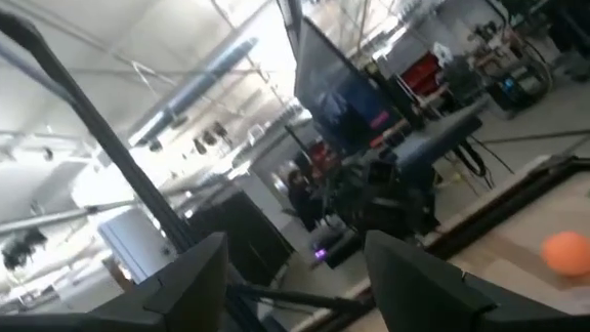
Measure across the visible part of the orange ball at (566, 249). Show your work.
Real size ~ 5.5 cm
Opposite edges: (566, 232), (566, 275)
Apparent size = 275 - 232 = 43 px
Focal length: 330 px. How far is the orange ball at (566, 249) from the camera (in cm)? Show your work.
Distance from the camera = focal length * real size / apparent size = 330 * 5.5 / 43 = 42.2 cm
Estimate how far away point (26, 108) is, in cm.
300.1
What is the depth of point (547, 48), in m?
4.180
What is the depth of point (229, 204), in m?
4.984
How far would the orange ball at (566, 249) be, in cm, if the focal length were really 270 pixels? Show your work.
Distance from the camera = focal length * real size / apparent size = 270 * 5.5 / 43 = 34.5 cm
